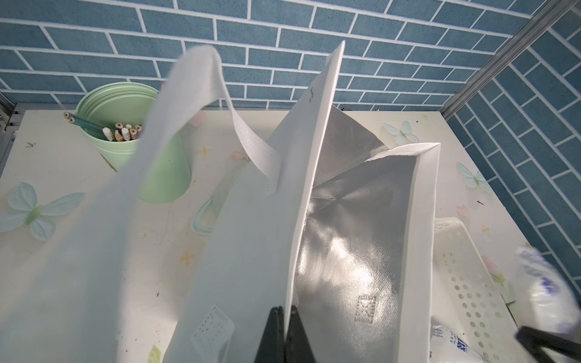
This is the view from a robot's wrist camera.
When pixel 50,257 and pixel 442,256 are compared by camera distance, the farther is pixel 442,256.
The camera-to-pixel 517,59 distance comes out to 0.561 m.
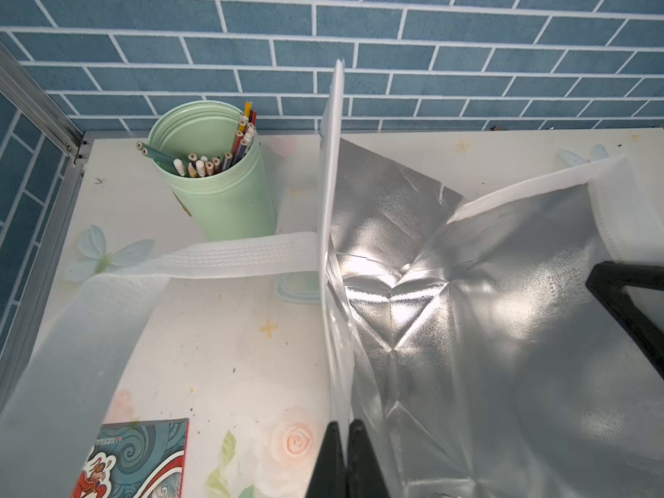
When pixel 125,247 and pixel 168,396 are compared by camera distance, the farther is pixel 125,247.
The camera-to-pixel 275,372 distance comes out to 0.354 m.
